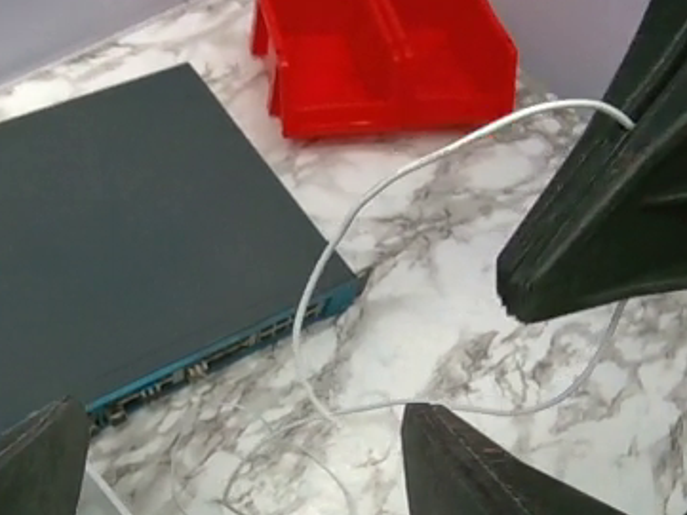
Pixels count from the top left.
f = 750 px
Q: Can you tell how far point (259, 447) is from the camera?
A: about 561 millimeters
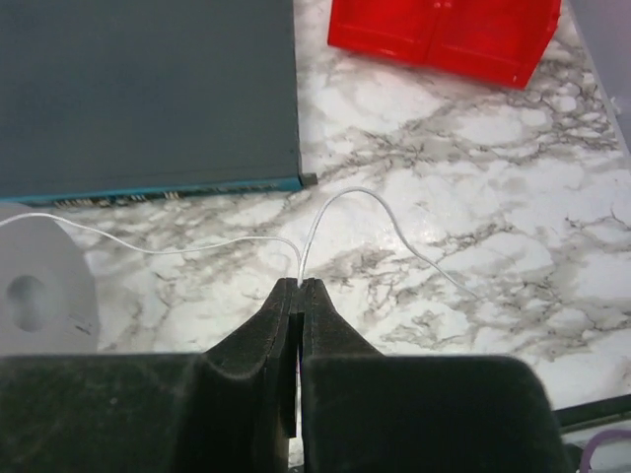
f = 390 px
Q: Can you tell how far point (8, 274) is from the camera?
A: about 351 millimeters
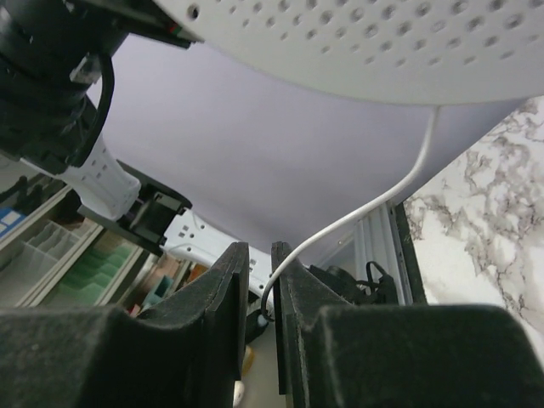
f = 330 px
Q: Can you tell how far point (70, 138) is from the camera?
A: about 250 millimeters
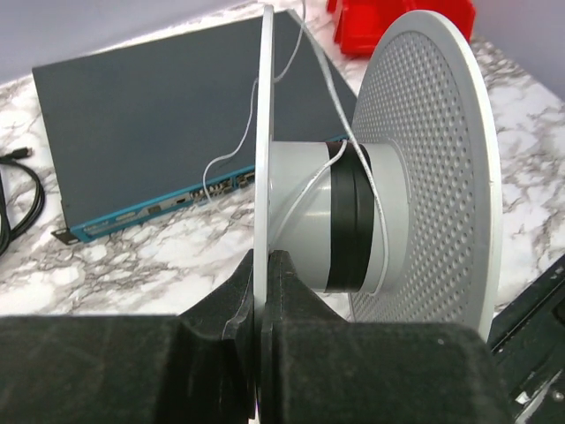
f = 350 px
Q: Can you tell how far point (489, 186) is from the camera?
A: about 94 millimeters
